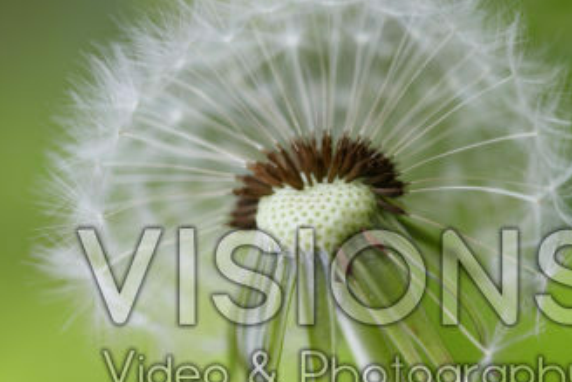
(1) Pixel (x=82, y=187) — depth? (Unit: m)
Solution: That's 0.134m.
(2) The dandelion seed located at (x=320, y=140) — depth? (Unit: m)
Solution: That's 0.128m.
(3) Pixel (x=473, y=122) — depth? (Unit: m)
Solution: That's 0.136m.
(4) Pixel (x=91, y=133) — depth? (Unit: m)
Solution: That's 0.133m.
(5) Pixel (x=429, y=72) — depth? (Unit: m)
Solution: That's 0.136m.
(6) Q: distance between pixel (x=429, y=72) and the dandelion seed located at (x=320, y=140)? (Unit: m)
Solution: Straight line: 0.014m.
